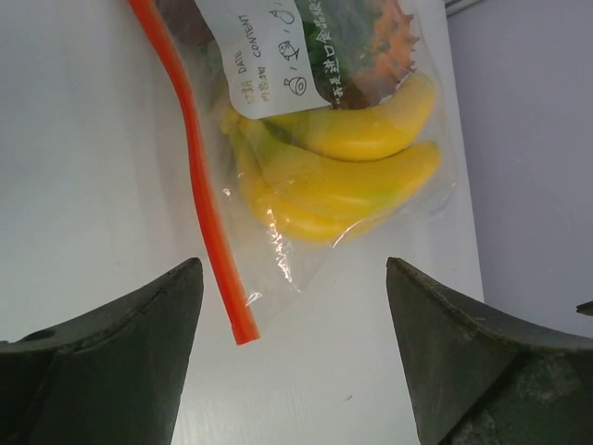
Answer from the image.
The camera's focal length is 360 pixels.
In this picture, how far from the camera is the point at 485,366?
7.2 cm
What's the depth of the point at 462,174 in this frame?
65.3 cm
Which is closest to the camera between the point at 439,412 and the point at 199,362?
the point at 439,412
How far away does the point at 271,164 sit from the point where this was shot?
21.8 cm
